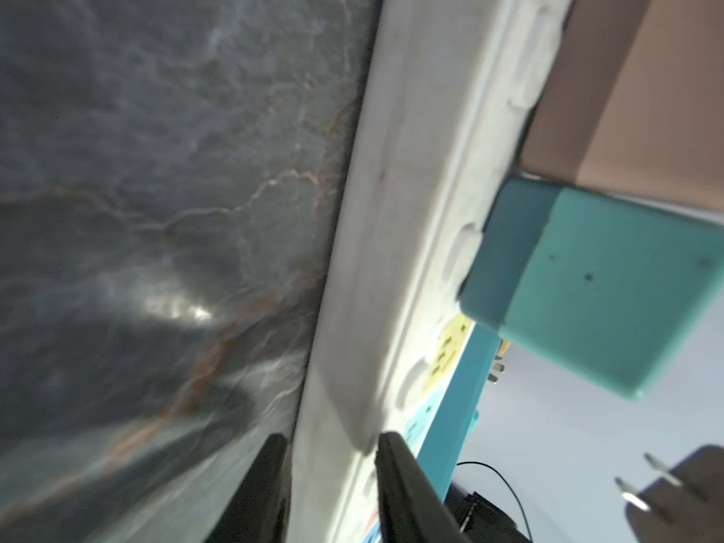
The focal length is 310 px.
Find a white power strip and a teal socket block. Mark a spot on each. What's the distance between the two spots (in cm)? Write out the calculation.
White power strip: pixel (461, 60), depth ≈ 5.6 cm
Teal socket block: pixel (597, 276), depth ≈ 7.3 cm
Gap in the image plane ≈ 5.3 cm
Depth gap = 7.3 − 5.6 = 1.7 cm
Total distance = √(gap in the image plane² + depth gap²) = √(5.3² + 1.7²) = 5.6 cm
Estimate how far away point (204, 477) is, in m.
0.091
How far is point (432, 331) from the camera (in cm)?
9.0
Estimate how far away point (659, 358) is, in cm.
6.7
